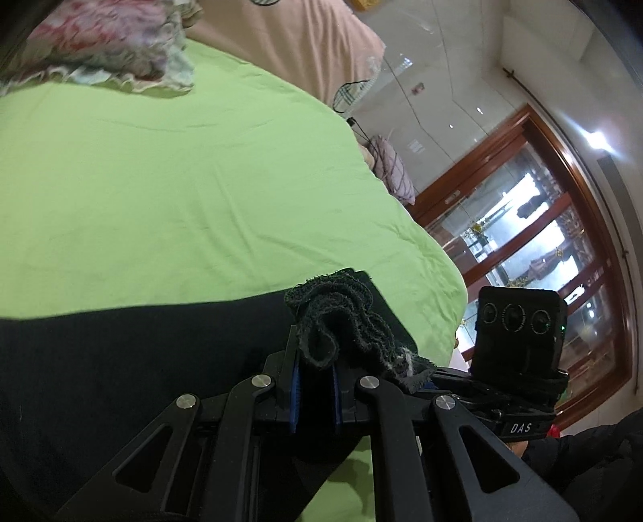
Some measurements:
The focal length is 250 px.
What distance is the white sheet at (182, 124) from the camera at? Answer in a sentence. This image doesn't seem to have a white sheet in it.
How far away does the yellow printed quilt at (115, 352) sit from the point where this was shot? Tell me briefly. There isn't a yellow printed quilt in this view.
